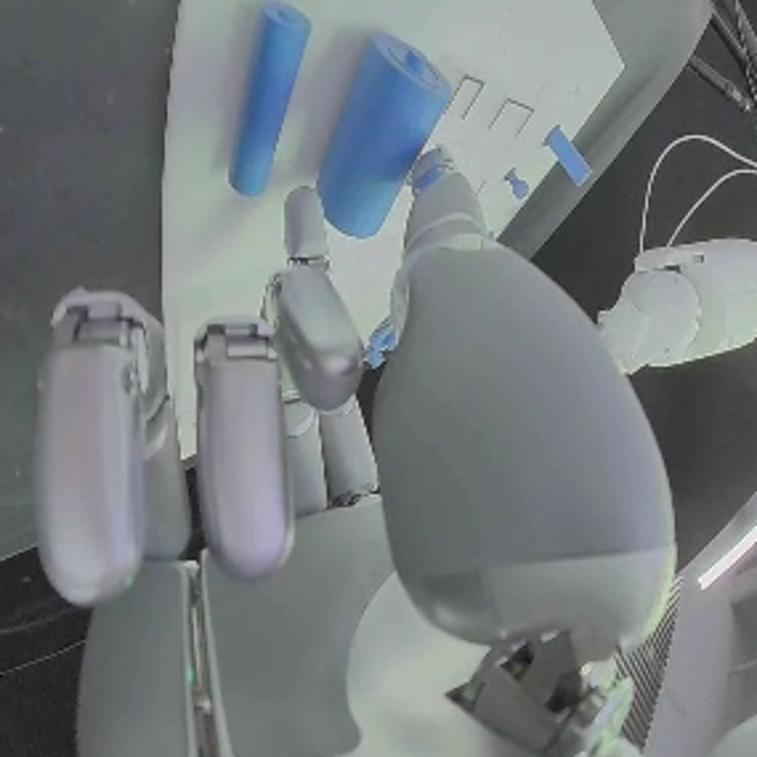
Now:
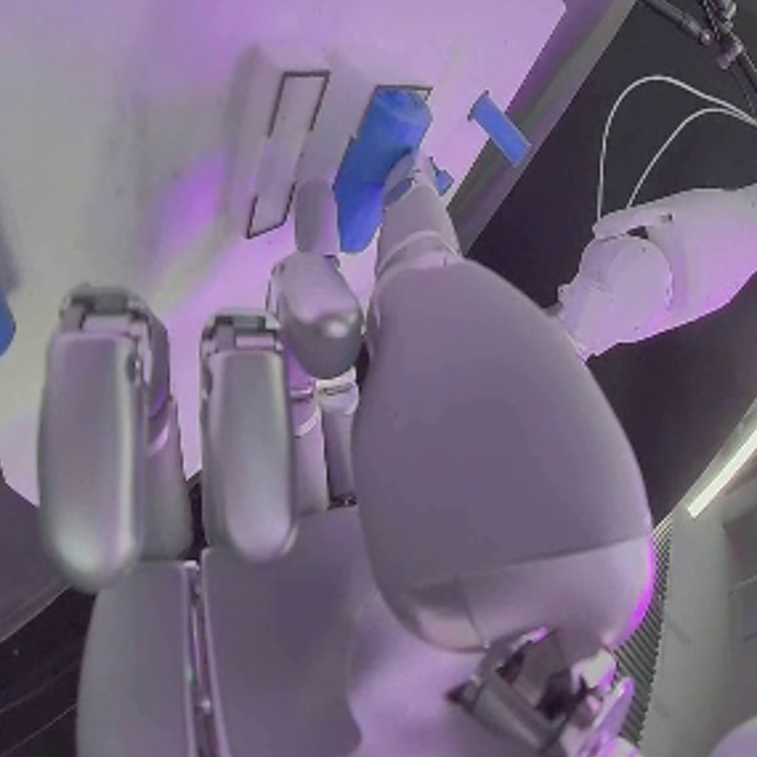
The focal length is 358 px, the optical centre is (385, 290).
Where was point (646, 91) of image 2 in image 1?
[689, 148]
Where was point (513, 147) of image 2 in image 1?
[577, 171]
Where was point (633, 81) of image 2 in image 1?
[677, 137]
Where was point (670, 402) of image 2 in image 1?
[692, 455]
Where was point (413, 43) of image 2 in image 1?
[521, 75]
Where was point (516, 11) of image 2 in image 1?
[587, 63]
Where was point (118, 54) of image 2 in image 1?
[384, 28]
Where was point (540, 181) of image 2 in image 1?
[586, 222]
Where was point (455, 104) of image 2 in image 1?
[536, 128]
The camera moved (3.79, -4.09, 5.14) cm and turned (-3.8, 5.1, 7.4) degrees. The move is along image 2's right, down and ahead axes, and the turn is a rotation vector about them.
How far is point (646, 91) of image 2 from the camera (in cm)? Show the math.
Same point in image 1: (689, 148)
Lens distortion: too large to triangulate
Depth ≈ 52.4 cm
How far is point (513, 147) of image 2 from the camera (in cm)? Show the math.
Same point in image 1: (577, 171)
Lens distortion: too large to triangulate
Depth ≈ 21.0 cm
